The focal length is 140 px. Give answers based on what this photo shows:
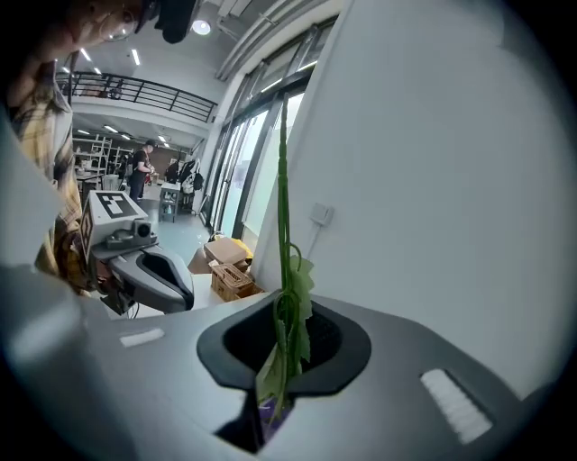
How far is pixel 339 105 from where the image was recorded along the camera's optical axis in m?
0.508

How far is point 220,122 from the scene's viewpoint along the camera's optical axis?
302.9cm

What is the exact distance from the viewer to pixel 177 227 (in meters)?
2.453

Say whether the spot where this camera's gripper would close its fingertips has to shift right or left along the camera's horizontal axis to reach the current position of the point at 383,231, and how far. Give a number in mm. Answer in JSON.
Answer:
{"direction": "right", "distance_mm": 315}

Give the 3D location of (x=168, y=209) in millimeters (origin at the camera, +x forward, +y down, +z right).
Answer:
(2470, -378, -2743)

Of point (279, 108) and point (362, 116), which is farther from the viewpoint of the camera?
point (279, 108)

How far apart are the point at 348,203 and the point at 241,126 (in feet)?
8.896

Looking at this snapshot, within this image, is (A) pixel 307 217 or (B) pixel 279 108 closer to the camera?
(A) pixel 307 217

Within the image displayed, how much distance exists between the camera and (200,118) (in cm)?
335.8

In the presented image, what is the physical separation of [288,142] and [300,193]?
337 mm

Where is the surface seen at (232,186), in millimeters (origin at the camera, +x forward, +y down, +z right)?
(2088, -644, -936)

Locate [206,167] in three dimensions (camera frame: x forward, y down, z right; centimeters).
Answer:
(328.3, -162.1, -229.2)

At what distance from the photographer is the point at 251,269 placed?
0.868m

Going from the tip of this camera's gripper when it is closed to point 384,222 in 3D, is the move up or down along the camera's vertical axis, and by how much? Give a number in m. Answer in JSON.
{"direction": "up", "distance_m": 0.063}

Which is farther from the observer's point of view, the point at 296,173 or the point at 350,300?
the point at 296,173

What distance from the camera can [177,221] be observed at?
8.823ft

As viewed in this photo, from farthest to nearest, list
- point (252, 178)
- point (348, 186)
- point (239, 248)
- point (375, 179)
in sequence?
point (252, 178) → point (239, 248) → point (348, 186) → point (375, 179)

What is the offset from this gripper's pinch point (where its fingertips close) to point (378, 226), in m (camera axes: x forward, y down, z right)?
(0.299, -0.052, 0.303)

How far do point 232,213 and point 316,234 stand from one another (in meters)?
1.751

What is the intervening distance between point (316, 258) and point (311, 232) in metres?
0.116

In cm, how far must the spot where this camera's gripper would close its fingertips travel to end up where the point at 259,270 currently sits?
77.5

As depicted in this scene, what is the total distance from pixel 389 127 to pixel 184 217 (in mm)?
4061

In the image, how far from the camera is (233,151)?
216.9 centimetres

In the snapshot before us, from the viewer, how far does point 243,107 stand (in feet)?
6.626

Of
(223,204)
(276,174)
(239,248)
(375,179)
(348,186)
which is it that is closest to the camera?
(375,179)

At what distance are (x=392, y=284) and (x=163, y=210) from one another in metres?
3.823

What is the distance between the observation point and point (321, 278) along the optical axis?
1.771 ft
